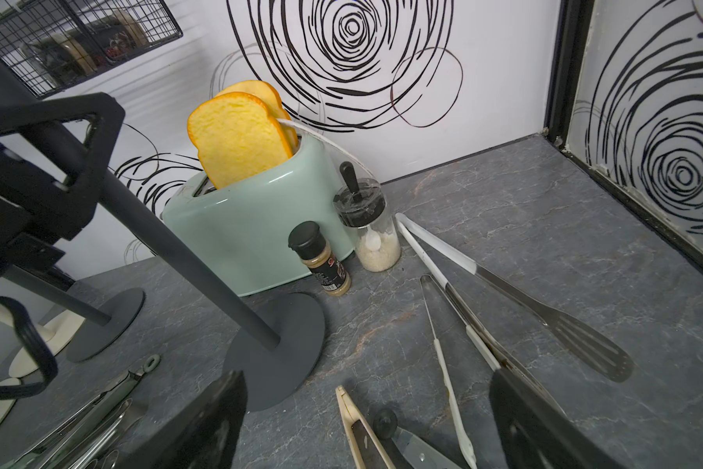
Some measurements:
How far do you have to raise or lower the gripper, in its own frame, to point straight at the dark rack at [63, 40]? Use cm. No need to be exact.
13 cm up.

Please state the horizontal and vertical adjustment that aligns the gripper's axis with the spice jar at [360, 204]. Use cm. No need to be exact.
1 cm to the left, 2 cm down.

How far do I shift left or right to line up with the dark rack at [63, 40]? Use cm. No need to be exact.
32 cm to the left.

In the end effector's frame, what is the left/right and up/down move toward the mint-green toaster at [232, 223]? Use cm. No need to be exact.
17 cm to the left, 5 cm down.

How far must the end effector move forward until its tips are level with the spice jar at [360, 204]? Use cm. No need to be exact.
About 22 cm.

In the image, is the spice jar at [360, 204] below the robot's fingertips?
No.

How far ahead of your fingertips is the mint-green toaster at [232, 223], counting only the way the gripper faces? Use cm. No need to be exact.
About 23 cm.

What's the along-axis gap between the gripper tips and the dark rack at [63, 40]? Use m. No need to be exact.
About 0.26 m.

